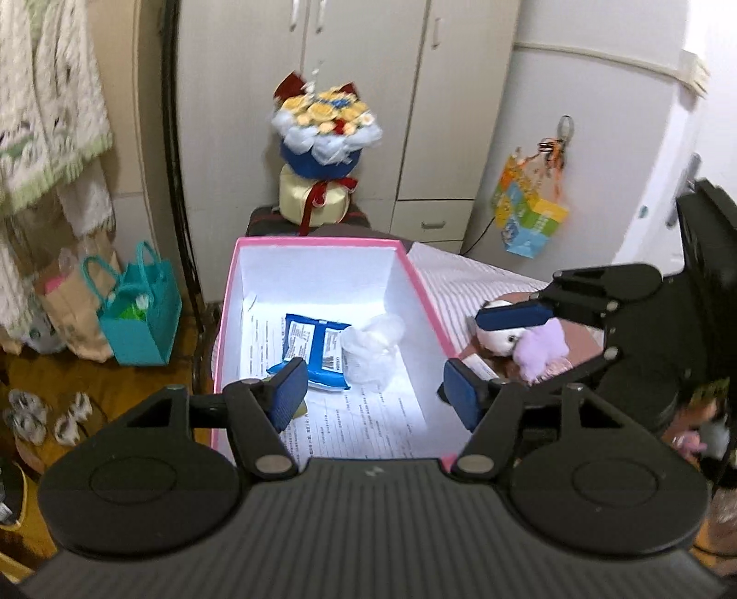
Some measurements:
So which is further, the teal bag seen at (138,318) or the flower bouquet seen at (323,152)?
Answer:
teal bag
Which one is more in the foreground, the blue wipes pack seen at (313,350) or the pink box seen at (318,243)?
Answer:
blue wipes pack
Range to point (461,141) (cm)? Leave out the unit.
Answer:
108.8
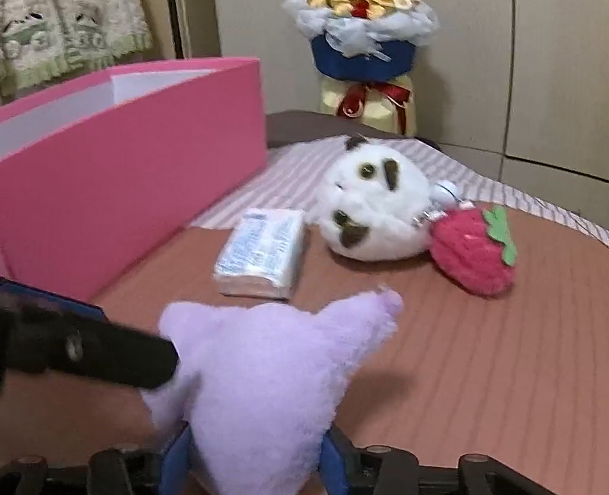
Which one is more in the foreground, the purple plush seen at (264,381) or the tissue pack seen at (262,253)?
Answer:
purple plush
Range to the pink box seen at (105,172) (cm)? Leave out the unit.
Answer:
24.6
